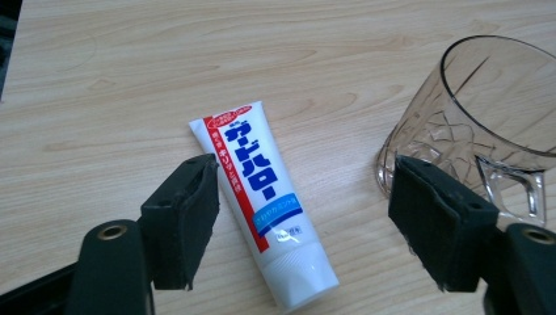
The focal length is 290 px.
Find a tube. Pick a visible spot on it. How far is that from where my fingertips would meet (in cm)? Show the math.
Where the fingertips would meet: pixel (302, 176), depth ~ 11.4 cm
Tube: pixel (262, 197), depth ~ 17.2 cm
Forward = object depth - fingertip depth = 17.2 - 11.4 = 5.8 cm
Right of the fingertips ~ -1.9 cm
Down from the fingertips ~ 1.6 cm
Distance = sqrt(forward**2 + right**2 + down**2) = sqrt(5.8**2 + (-1.9)**2 + 1.6**2) = 6.3 cm
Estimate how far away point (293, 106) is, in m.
0.250
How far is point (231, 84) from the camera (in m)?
0.258
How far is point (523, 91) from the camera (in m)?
0.170
